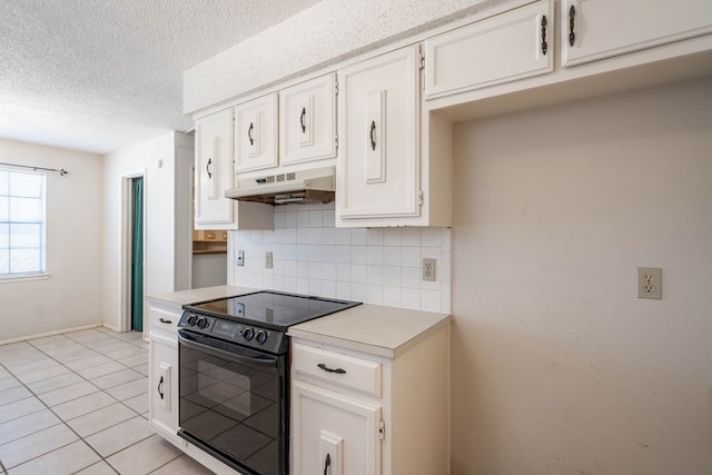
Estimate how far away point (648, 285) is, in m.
1.360
